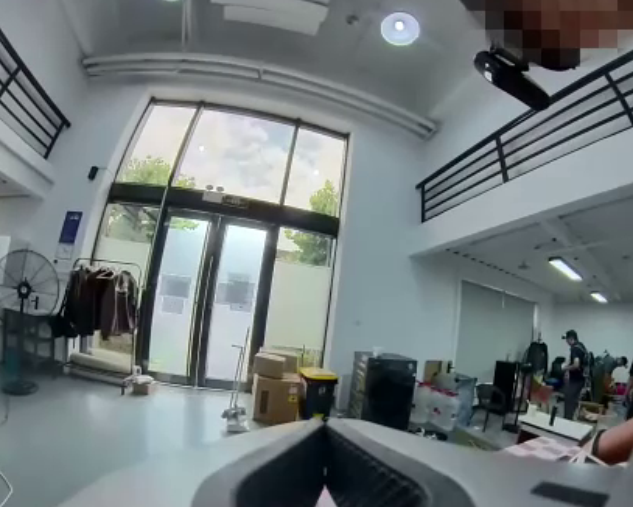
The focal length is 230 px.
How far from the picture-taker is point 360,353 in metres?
2.54

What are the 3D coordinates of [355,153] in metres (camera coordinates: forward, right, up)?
(3.810, 0.623, 1.658)

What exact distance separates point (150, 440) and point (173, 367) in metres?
1.49

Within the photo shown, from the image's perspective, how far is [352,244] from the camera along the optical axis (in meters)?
3.40

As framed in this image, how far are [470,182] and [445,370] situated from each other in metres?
2.95

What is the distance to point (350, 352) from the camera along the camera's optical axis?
9.934 ft

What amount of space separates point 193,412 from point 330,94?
4716 millimetres

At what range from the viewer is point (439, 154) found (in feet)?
12.16

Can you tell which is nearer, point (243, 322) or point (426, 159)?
point (243, 322)

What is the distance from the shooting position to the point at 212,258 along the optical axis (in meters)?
3.06

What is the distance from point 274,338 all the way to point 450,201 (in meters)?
3.24

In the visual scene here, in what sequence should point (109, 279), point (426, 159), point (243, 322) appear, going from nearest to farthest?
point (109, 279) → point (243, 322) → point (426, 159)

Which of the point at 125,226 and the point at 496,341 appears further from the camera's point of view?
the point at 496,341

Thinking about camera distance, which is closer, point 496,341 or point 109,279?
point 109,279

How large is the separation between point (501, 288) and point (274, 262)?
4.61 m

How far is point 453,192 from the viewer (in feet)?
10.58

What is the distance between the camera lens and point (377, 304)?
3.29 meters

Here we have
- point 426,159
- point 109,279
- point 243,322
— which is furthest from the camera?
point 426,159

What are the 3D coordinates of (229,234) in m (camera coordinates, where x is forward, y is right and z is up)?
(3.212, -1.205, 0.294)

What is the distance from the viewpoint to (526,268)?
279.2 cm

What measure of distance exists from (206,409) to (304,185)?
3316mm

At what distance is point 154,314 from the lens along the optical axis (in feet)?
8.83

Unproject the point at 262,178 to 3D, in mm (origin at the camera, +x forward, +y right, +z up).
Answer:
(3537, -812, 1153)
